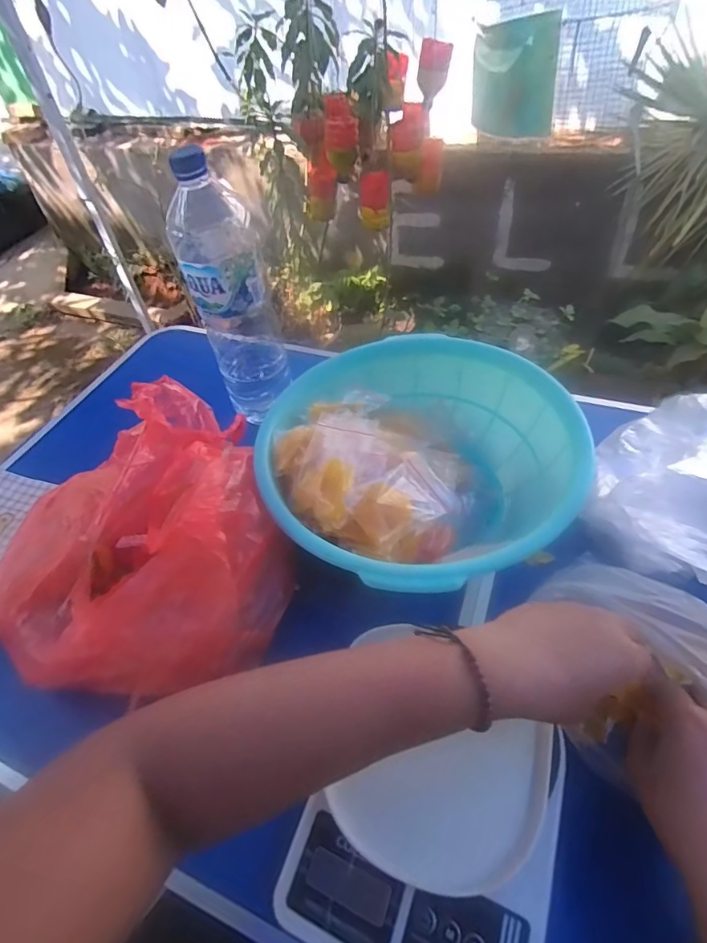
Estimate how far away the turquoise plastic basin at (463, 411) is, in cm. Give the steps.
Endpoints: (254, 462), (594, 462)
Physical span: about 34.4 cm
Span in the image = 594 - 254 = 340 px
Focal length: about 490 px
Distance from the camera = focal length * physical span / span in the image = 490 * 34.4 / 340 = 49.6 cm
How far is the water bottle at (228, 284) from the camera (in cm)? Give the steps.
Endpoints: (175, 150), (273, 402)
Physical span: about 29.8 cm
Span in the image = sqrt((273 - 175)^2 + (402 - 150)^2) = 270 px
Distance from the camera = focal length * physical span / span in the image = 490 * 29.8 / 270 = 54.1 cm
